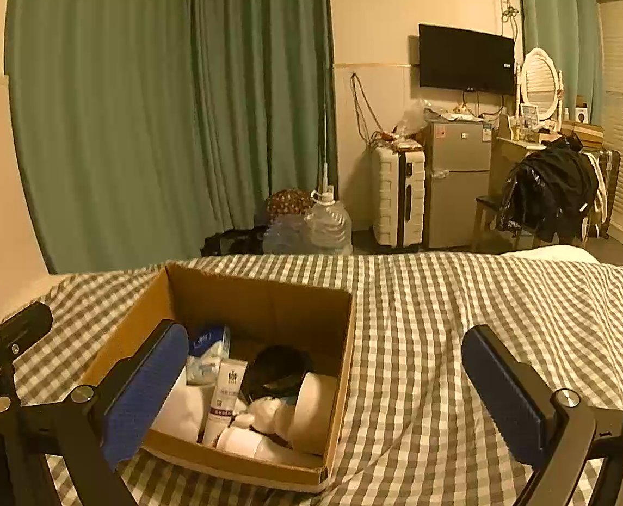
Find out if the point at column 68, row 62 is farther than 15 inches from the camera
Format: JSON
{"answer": true}
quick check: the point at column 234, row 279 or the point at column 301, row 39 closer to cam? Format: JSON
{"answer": "point at column 234, row 279"}
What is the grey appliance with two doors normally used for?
keeping food cold
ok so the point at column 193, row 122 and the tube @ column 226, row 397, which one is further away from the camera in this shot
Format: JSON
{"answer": "point at column 193, row 122"}
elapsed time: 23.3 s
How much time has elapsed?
23.3 seconds have elapsed.
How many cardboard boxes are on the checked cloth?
There is one cardboard box on the checked cloth.
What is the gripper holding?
nothing
